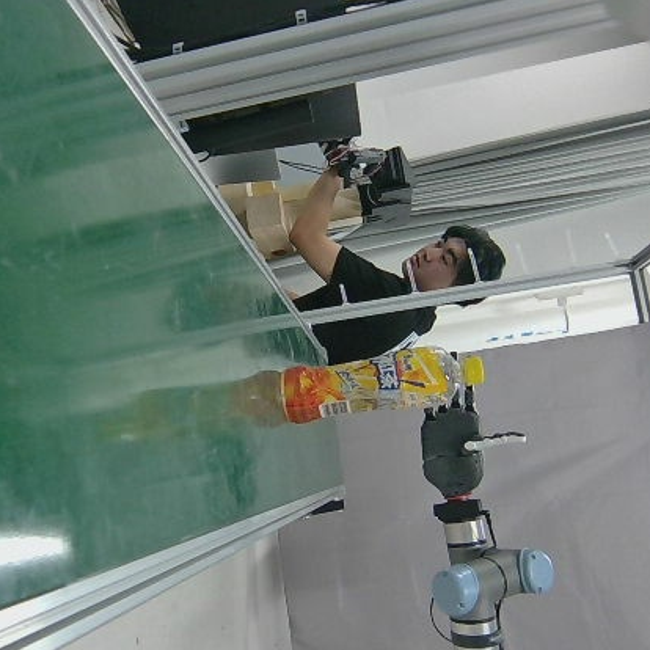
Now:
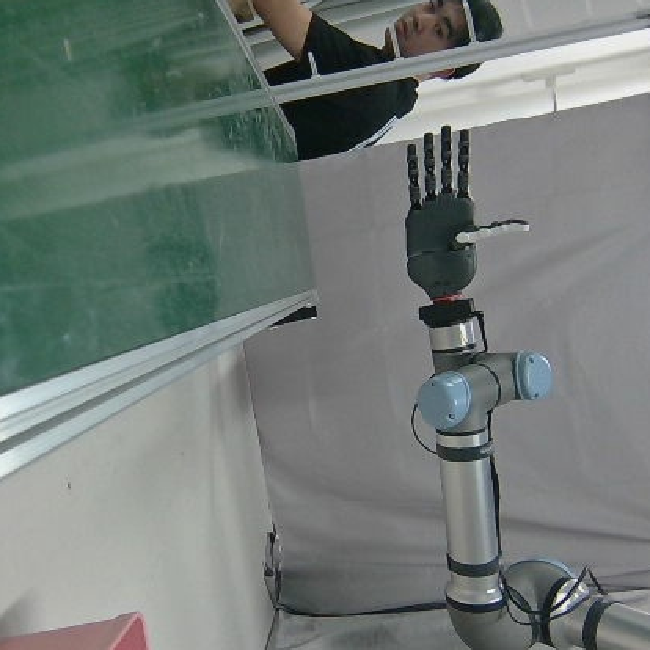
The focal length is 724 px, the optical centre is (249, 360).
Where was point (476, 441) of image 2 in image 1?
[486, 630]
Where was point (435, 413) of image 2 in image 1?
[448, 602]
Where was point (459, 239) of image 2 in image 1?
[467, 447]
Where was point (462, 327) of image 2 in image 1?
[472, 524]
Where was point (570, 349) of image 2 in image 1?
[579, 549]
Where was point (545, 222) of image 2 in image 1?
[547, 433]
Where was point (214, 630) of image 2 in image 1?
out of view
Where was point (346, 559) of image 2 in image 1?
out of view
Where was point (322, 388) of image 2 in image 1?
[349, 576]
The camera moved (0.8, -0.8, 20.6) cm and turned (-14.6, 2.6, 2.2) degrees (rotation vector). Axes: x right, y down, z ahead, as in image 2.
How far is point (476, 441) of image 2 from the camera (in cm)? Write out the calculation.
Same point in image 1: (486, 630)
Lens distortion: small
Without the rotation = (486, 630) rotated by (14.6, -2.6, -2.2) degrees = (444, 424)
Disparity in x = 444 − 476 = -32 px
Pixels from centre = 444 − 249 = 195 px
Depth = (focal length × move right − pixels from centre × move ahead) ÷ disparity = (724 × 0.8 − 195 × 20.6) ÷ (-32) = (579.2 − 4017) ÷ (-32) = -3437.8 ÷ (-32) = 107.4 cm
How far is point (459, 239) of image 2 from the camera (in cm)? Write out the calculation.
Same point in image 1: (467, 447)
Lens distortion: small
Without the rotation = (467, 447) rotated by (14.6, -2.6, -2.2) degrees = (432, 254)
Disparity in x = 432 − 459 = -27 px
Pixels from centre = 432 − 249 = 183 px
Depth = (focal length × move right − pixels from centre × move ahead) ÷ disparity = (724 × 0.8 − 183 × 20.6) ÷ (-27) = (579.2 − 3769.8) ÷ (-27) = -3190.6 ÷ (-27) = 118.2 cm
